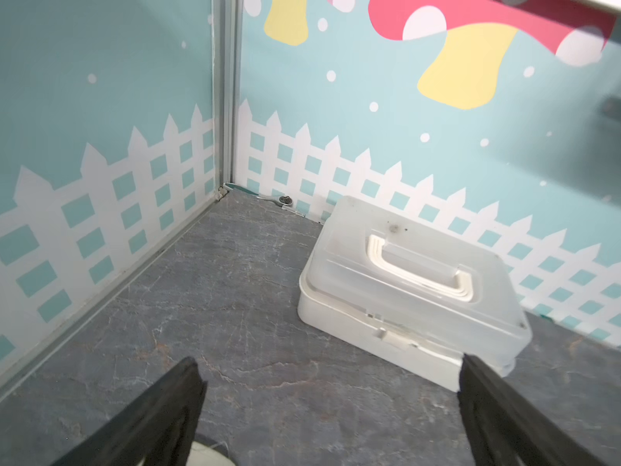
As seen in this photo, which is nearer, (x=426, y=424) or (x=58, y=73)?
(x=58, y=73)

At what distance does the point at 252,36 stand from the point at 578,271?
27.06 inches

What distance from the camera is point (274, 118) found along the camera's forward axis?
47.7 centimetres

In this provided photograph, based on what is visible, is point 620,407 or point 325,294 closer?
point 325,294

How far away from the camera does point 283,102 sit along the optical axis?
1.497ft

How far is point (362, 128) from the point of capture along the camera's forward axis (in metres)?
0.437

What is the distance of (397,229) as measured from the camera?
34.5 cm

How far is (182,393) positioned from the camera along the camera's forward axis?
0.285ft

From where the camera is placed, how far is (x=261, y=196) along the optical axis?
22.09 inches

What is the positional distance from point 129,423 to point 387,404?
322 mm

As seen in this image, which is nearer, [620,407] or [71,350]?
[71,350]

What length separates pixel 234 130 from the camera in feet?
1.671

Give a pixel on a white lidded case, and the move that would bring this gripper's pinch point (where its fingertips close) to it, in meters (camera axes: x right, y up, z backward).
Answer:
[413, 282], offset (0.109, -0.003, -0.186)

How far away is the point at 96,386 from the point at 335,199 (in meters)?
0.421

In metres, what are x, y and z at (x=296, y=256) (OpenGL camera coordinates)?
(-0.023, -0.038, -0.450)

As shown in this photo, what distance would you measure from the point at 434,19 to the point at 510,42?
0.102 metres

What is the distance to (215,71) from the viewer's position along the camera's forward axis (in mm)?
432

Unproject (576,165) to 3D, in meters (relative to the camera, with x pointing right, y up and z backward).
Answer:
(0.402, 0.096, -0.367)
